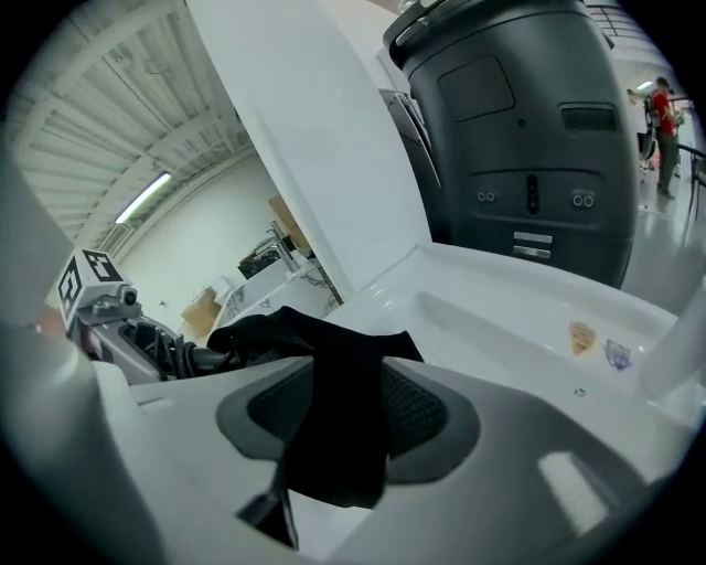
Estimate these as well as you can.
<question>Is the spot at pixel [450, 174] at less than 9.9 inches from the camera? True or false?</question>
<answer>False</answer>
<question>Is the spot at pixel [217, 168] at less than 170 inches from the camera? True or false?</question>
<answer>True</answer>
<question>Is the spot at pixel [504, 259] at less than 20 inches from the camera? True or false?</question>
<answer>True</answer>
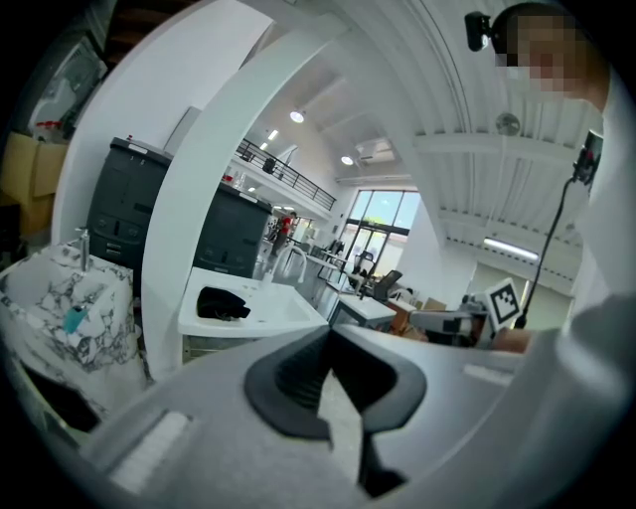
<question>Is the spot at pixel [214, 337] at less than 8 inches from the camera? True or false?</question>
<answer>False</answer>
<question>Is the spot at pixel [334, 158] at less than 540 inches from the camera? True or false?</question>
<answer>True</answer>
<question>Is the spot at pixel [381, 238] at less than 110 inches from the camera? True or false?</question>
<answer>False</answer>
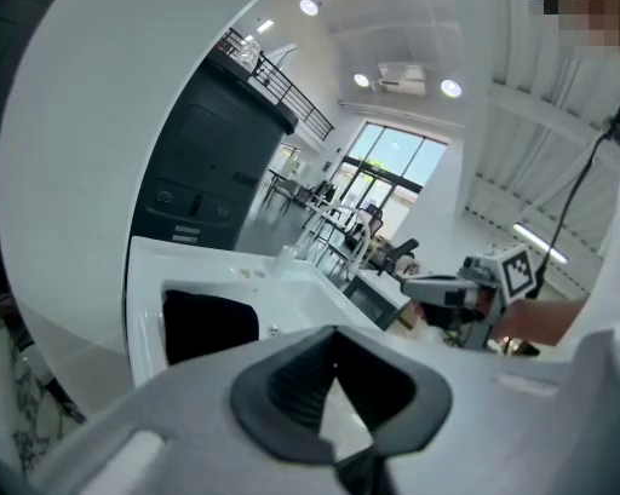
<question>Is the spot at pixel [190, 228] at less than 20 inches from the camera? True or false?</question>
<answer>False</answer>
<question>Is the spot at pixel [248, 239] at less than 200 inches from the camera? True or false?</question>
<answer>True</answer>
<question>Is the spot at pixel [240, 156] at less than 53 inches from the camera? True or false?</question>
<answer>True</answer>
